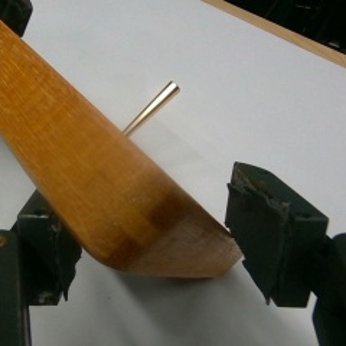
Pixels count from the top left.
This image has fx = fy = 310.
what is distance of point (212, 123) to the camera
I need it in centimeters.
25 cm

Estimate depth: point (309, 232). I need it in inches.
3 in

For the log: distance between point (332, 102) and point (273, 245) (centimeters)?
26 cm

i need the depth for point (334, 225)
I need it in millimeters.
197 mm

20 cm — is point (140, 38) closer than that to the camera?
No

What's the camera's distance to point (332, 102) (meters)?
0.30 m

